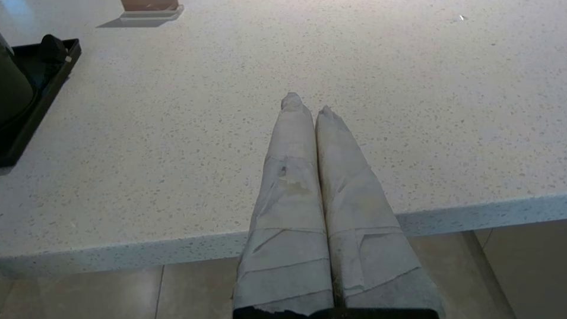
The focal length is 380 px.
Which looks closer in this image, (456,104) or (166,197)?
(166,197)

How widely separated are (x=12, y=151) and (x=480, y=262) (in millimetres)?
1199

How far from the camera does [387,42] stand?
18.78 inches

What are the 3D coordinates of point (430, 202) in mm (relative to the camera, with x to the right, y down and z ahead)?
(118, 34, 308)

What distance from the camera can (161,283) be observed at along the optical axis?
1.27 metres

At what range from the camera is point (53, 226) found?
326mm

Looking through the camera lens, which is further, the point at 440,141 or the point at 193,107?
the point at 193,107

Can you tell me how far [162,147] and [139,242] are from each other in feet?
0.35

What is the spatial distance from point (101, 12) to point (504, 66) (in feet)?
1.99

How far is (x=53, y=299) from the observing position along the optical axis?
4.226ft

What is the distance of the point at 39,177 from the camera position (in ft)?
1.21

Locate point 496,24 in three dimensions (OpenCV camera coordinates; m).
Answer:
(0.275, -0.174, 0.482)

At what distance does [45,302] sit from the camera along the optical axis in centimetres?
128.0

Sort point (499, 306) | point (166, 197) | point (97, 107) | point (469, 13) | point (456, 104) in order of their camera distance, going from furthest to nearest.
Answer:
point (499, 306)
point (469, 13)
point (97, 107)
point (456, 104)
point (166, 197)

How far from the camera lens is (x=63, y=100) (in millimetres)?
459

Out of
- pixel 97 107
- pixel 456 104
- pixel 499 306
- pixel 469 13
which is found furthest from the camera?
pixel 499 306

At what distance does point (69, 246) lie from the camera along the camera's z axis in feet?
1.02

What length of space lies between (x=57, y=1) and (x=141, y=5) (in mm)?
205

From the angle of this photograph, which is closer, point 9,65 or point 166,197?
point 166,197

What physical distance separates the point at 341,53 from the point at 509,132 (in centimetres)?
20.8

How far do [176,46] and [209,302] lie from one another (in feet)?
3.12

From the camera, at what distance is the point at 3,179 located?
374mm

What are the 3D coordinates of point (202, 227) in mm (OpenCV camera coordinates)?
(-65, 54, 308)
